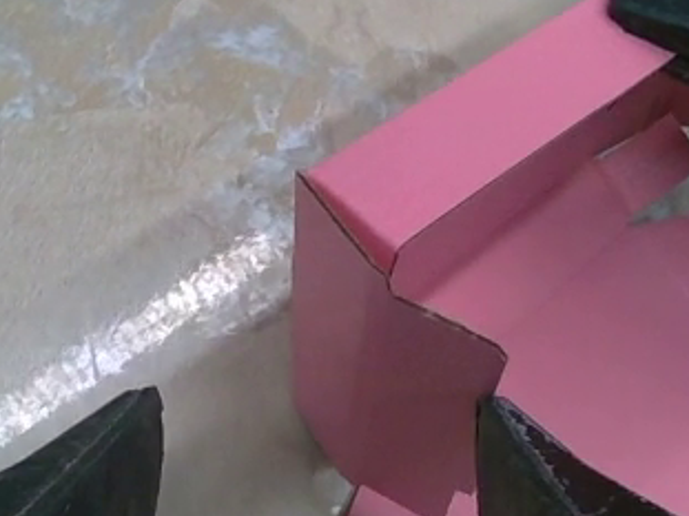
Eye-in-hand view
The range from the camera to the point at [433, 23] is 11.0 inches.
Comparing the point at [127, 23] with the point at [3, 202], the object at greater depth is the point at [127, 23].
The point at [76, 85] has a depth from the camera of 8.7 inches.
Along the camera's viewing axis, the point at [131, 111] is 8.9 inches out.
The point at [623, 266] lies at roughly 10.4 inches from the camera.
